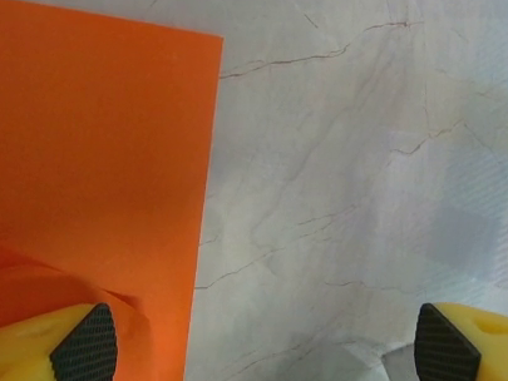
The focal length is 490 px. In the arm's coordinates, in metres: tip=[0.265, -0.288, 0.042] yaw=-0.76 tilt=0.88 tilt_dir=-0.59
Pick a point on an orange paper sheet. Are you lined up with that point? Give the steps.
Orange paper sheet: pixel (38, 135)
Where the gripper would land, going straight down: (175, 281)
Error right in the image ≈ -0.025 m
Error up in the image ≈ 0.040 m
Image right, in the arm's axes = (cos(yaw), sin(yaw)) = (cos(-0.76), sin(-0.76)) = (0.725, -0.689)
Image up, in the arm's axes = (-sin(yaw), cos(yaw)) = (0.689, 0.725)
Move = error right · image right + error up · image up = -0.025 · (0.725, -0.689) + 0.040 · (0.689, 0.725) = (0.009, 0.046) m
Goal = tip + move = (0.265, -0.288) + (0.009, 0.046) = (0.274, -0.242) m
Length of the move = √(0.009² + 0.046²) = 0.047 m
Lined up (within 0.02 m)? 0.047 ≥ 0.02, so no
